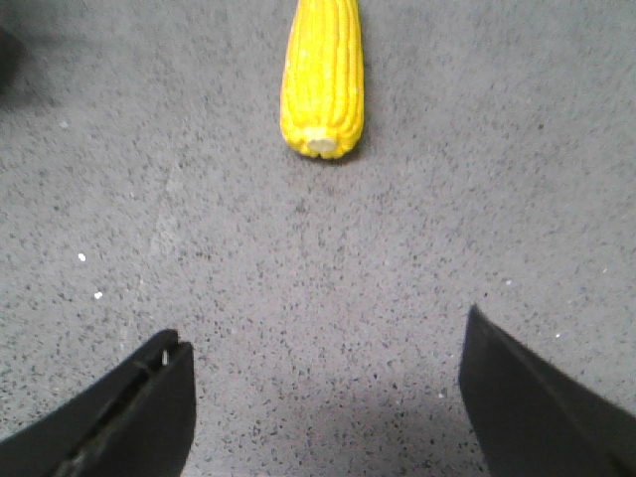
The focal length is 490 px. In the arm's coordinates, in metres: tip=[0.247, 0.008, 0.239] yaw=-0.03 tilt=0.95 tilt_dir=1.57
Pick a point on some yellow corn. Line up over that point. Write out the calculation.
Yellow corn: at (323, 77)
Where the gripper would land: (338, 455)
Offset right in the image ≈ -0.002 m
Offset up in the image ≈ 0.195 m
Image right, in the arm's axes = (cos(yaw), sin(yaw)) = (cos(-0.03), sin(-0.03)) = (1.000, -0.030)
Image up, in the arm's axes = (-sin(yaw), cos(yaw)) = (0.030, 1.000)
Move = offset right × image right + offset up × image up = -0.002 × (1.000, -0.030) + 0.195 × (0.030, 1.000) = (0.004, 0.195) m
Target = tip + move = (0.247, 0.008) + (0.004, 0.195) = (0.251, 0.203) m
Distance to move = √(0.004² + 0.195²) = 0.195 m
Lined up before the move (within 0.02 m)? 0.195 ≥ 0.02, so no
